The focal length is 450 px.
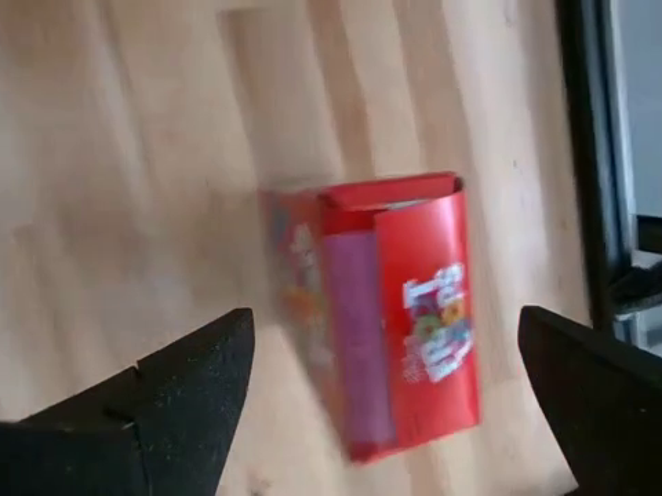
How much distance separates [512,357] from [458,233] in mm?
181

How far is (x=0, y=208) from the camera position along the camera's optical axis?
0.191 metres

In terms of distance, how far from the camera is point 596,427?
0.248ft

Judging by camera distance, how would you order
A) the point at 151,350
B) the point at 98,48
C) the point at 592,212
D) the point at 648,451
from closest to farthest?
the point at 648,451
the point at 98,48
the point at 151,350
the point at 592,212

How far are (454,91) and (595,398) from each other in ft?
0.632

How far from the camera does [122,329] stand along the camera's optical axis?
21.0 centimetres

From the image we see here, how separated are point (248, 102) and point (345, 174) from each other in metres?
0.057

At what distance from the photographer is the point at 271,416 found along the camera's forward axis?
235 millimetres

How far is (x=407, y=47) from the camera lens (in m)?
0.224

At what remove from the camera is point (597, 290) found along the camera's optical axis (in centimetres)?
26.9

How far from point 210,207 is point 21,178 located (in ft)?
0.252

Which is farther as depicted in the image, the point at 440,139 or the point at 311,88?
the point at 440,139

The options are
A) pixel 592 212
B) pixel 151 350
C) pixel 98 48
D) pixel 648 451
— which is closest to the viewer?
pixel 648 451

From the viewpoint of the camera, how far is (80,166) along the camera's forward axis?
0.196m

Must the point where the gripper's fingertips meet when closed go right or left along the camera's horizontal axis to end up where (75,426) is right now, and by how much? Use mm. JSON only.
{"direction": "left", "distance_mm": 44}

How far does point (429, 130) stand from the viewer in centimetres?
23.3

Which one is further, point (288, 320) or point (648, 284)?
point (648, 284)

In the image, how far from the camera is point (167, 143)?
0.203 metres

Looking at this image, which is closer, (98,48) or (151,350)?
(98,48)

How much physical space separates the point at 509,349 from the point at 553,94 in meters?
0.152

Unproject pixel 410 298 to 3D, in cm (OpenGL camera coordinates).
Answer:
(2.1, -1.4, -12.0)

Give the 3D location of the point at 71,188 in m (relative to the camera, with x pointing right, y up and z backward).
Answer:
(-0.112, 0.026, -0.196)

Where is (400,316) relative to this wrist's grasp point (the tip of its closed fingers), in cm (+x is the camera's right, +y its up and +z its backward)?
(0.4, 0.0, -1.2)

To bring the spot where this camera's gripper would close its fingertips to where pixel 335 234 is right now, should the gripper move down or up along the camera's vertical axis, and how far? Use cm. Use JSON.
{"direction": "up", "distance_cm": 2.2}

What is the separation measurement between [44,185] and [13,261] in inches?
1.38

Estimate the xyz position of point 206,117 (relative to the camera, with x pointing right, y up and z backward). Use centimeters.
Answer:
(-5.7, 5.9, -20.6)

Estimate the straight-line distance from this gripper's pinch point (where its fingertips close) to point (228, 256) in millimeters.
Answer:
127
